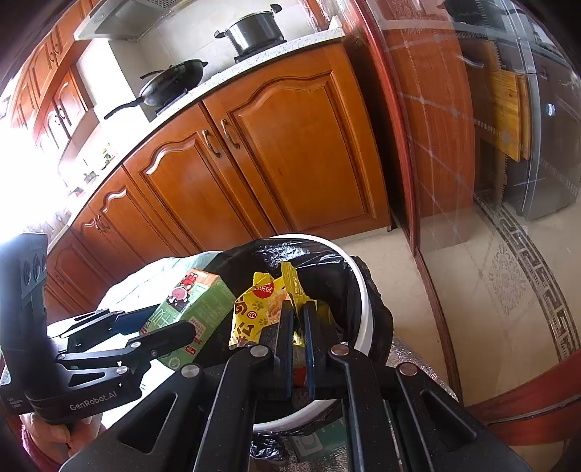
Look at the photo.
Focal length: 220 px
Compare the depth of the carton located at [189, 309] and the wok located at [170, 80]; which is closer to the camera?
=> carton
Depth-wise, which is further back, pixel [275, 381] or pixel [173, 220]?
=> pixel [173, 220]
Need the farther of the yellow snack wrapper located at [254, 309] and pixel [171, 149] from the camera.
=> pixel [171, 149]
